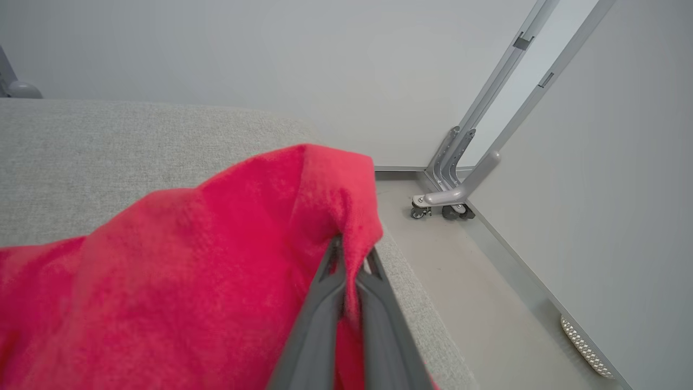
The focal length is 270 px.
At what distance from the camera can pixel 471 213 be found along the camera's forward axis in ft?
2.89

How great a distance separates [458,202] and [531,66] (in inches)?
16.87

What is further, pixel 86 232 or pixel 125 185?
pixel 125 185

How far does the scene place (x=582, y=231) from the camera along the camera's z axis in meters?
0.59

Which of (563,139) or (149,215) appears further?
(563,139)

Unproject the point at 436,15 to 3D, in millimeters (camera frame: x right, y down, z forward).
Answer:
(202, -443, 582)

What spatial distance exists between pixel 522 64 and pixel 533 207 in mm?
399

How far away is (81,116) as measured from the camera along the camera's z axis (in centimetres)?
22.4

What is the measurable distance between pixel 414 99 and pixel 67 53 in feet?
2.32

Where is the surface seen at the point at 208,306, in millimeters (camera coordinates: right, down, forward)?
(-62, 41, 121)

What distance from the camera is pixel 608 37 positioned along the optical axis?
0.53m

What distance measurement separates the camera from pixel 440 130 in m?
0.84

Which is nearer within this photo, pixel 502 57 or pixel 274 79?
pixel 274 79

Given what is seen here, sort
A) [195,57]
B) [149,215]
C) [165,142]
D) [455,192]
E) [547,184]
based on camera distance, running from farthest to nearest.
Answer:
[455,192] > [547,184] > [195,57] > [165,142] > [149,215]

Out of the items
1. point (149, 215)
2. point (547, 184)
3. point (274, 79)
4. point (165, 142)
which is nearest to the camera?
point (149, 215)

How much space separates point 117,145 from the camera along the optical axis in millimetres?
209

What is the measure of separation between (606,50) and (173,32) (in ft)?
2.77

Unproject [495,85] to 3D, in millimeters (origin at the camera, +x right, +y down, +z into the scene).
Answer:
(437, -380, 767)

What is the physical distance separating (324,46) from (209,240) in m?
0.54

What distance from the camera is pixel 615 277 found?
0.54 m

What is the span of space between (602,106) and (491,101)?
0.953 feet

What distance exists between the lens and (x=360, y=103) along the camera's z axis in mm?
669

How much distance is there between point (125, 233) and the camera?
0.13m
